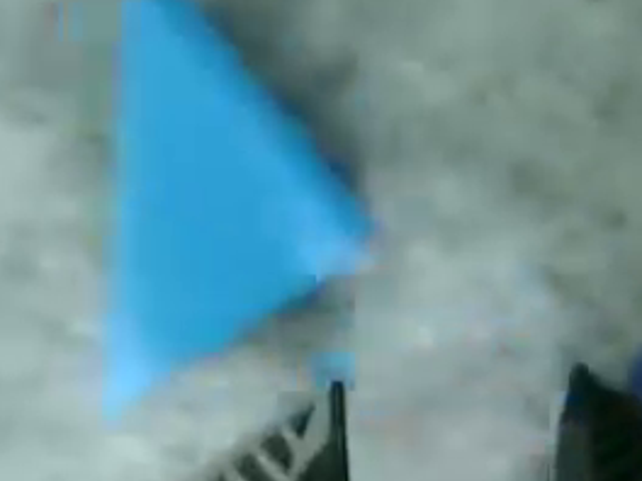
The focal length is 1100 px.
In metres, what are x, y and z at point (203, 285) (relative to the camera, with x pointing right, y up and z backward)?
(-0.012, -0.005, -0.113)

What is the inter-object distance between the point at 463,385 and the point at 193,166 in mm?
39

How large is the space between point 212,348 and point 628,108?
4.9 centimetres

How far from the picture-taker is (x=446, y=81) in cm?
10.4

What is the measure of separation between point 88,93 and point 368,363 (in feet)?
0.132

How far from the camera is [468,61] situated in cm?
10.4

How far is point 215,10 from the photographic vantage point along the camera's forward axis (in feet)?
0.345

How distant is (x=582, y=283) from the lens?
4.53 inches

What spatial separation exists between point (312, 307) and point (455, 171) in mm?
22

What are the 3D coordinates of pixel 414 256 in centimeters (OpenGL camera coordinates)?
(1.0, -0.2, -11.4)

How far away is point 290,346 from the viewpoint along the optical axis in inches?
4.77

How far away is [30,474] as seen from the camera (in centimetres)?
13.3

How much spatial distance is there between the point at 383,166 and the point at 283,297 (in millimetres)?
17

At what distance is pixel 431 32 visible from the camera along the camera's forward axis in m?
0.102

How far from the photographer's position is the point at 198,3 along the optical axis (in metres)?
0.105

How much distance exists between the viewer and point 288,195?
0.107 m

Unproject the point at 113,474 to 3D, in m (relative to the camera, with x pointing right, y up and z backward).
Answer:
(-0.024, -0.027, -0.133)
